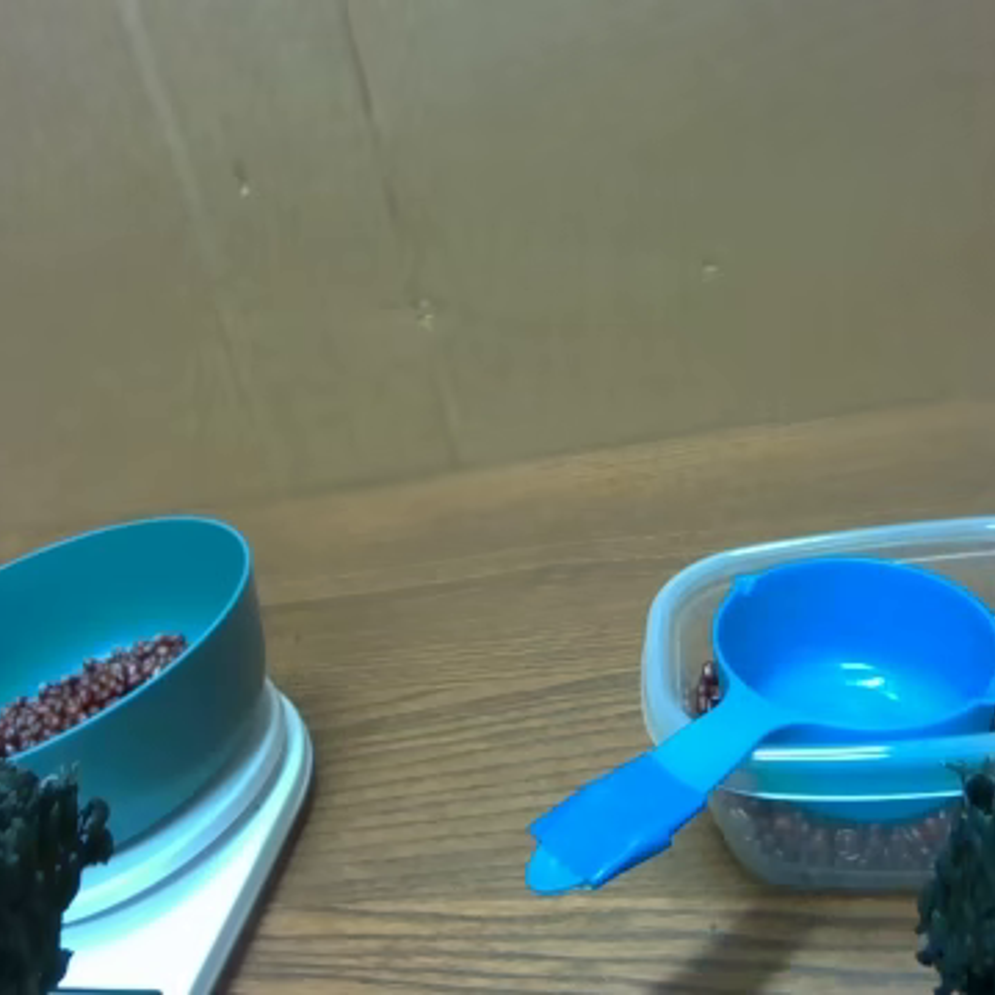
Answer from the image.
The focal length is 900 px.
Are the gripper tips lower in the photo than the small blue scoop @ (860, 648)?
Yes.

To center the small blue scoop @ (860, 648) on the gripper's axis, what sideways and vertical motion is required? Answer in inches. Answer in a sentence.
The gripper should go 4.6 inches to the right and 4.2 inches down.

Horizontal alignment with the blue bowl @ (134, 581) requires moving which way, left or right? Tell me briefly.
left

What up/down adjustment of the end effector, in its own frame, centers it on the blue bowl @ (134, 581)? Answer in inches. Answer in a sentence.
The gripper's vertical error to the blue bowl @ (134, 581), expressed in its own frame, is 5.5 inches down.

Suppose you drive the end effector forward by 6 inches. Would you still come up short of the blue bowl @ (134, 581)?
yes

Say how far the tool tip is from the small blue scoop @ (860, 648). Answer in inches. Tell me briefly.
9.7 inches from the fingertips.

